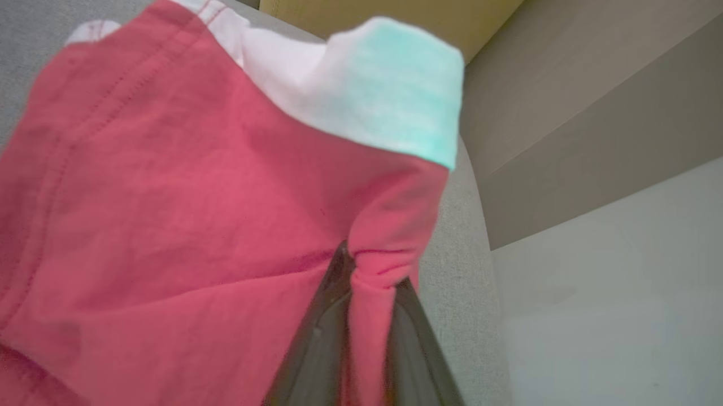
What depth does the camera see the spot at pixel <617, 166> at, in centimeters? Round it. Around 34 cm.
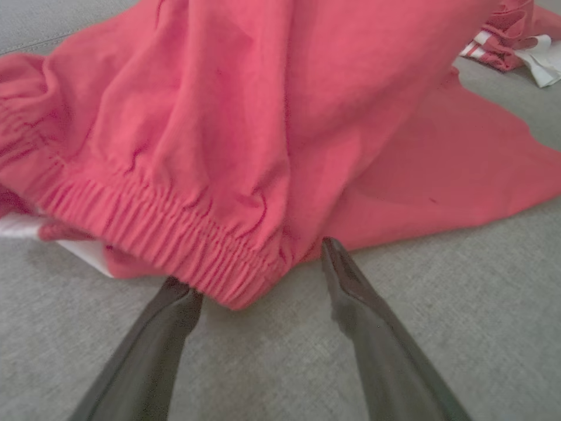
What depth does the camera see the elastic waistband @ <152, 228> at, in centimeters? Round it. Around 7 cm.
